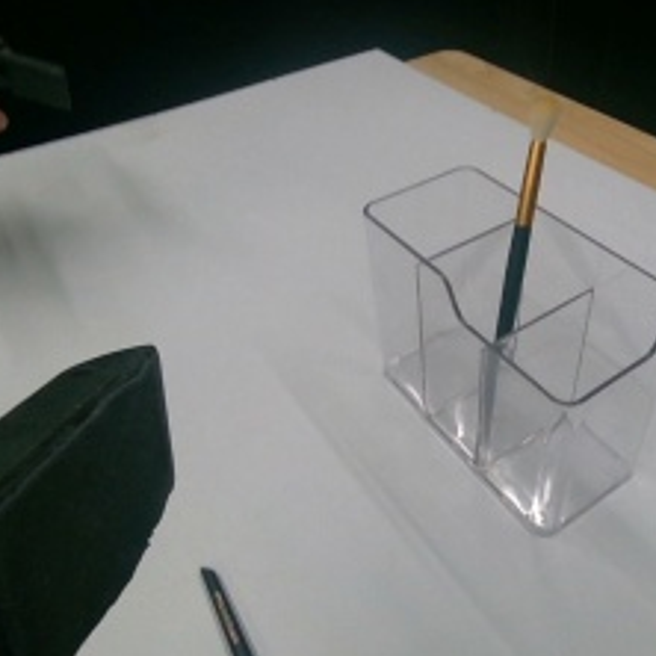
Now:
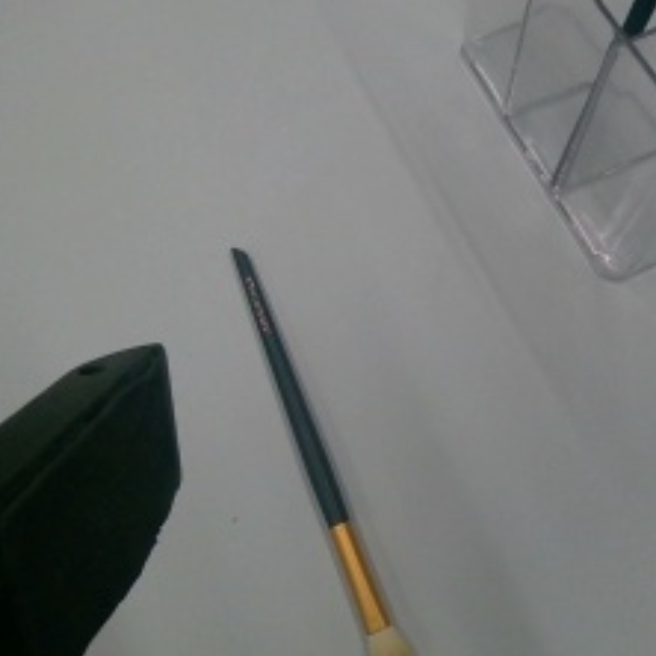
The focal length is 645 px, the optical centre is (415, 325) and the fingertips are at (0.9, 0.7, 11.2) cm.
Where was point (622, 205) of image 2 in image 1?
[540, 469]
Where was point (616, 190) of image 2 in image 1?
[530, 458]
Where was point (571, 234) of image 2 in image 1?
[501, 503]
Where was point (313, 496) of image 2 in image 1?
out of view
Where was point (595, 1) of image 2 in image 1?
[466, 322]
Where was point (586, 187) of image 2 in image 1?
[504, 460]
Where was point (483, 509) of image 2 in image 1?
out of view
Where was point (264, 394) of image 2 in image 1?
out of view
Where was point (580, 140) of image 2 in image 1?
[487, 424]
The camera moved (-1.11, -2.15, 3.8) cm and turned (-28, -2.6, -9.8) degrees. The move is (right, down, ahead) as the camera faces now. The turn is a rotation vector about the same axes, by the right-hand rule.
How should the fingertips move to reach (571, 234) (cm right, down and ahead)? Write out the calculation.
Match in image 1: (501, 503)
Lens distortion: small
Corrected for the turn = (501, 503) rotated by (28, 2.6, 9.8) degrees = (526, 197)
Shift in x = 526 - 571 = -45 px
Pixels from centre = 526 - 415 = 111 px
Depth = (focal length * move right - pixels from centre * move ahead) / shift = (645 * (-1.11) - 111 * 3.8) / (-45) = (-715.95 - 421.8) / (-45) = -1137.75 / (-45) = 25.3 cm
Right of the camera = (x - centre x) * depth / focal length = (571 - 415) * 25.3 / 645 = 6.1 cm
Down from the camera = (y - centre y) * depth / focal length = (234 - 325) * 25.3 / 645 = -3.6 cm
Offset = (right, down, depth) - fingertips = (6.1, -3.6, 25.3) - (0.9, 0.7, 11.2) = (5.2, -4.3, 14.1) cm
Would closing now pinch that exact spot? no
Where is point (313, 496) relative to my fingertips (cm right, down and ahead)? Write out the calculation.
Match in image 1: out of view, so can't triangulate
Depth by eye: about 21.5 cm
Right of the camera = (x - centre x) * depth / focal length = (313 - 415) * 21.5 / 645 = -3.4 cm
Down from the camera = (y - centre y) * depth / focal length = (496 - 325) * 21.5 / 645 = 5.7 cm
Offset = (right, down, depth) - fingertips = (-3.4, 5.7, 21.5) - (0.9, 0.7, 11.2) = (-4.3, 5.0, 10.3) cm
Would closing now pinch that exact spot? no
